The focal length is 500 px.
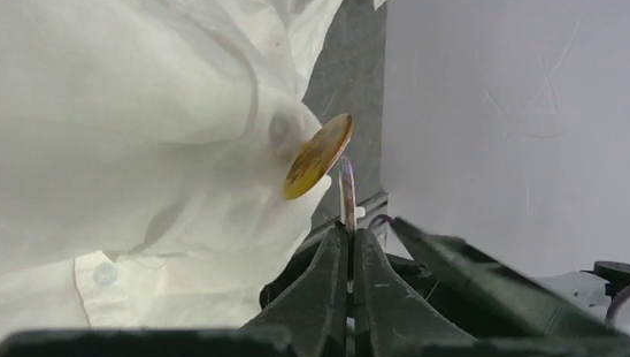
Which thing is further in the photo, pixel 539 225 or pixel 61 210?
pixel 539 225

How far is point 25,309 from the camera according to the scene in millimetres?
242

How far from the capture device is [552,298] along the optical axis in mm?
201

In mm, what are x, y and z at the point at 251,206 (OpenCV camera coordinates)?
(-25, 11, 204)

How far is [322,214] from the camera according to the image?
583 mm

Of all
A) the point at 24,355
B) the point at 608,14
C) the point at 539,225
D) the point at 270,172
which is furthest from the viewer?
the point at 539,225

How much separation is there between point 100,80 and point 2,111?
0.092 feet

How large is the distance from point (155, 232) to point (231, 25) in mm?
137

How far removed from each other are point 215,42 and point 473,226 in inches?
25.66

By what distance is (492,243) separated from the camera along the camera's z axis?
76.0 centimetres

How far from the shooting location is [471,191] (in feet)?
2.50

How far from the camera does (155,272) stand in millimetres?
311

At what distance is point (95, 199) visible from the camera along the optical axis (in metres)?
0.19

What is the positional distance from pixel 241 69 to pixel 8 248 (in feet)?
0.35

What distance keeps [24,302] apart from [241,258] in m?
0.11

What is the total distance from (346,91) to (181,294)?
1.165 ft

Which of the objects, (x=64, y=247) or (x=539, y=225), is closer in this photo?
(x=64, y=247)

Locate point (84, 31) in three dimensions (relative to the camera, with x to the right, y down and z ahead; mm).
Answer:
(-67, -43, 151)

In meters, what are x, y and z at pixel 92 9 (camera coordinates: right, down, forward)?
(-0.064, -0.049, 0.150)

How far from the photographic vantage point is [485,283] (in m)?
0.20

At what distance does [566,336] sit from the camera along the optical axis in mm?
183

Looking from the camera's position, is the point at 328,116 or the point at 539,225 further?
the point at 539,225

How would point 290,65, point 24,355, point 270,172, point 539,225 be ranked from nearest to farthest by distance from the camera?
point 24,355 < point 270,172 < point 290,65 < point 539,225
